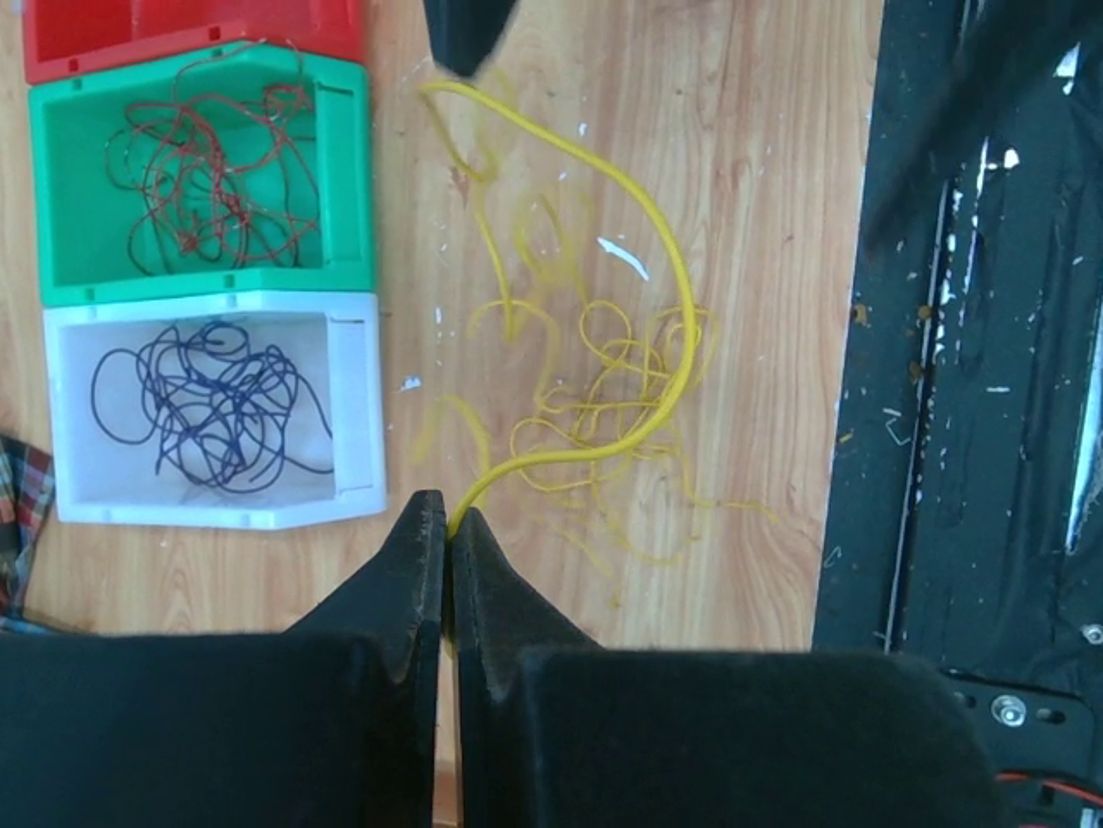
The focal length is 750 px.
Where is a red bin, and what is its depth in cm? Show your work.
Position in the image: (76, 47)
Edges: (24, 42), (362, 42)
Apparent size = 362 − 24 = 338 px
True size ≈ 18.5 cm
Depth = focal length × true size ÷ apparent size = 750 × 18.5 ÷ 338 = 41.1 cm
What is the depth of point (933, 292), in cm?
35.1
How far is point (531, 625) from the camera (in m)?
0.085
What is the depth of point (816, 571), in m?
0.375
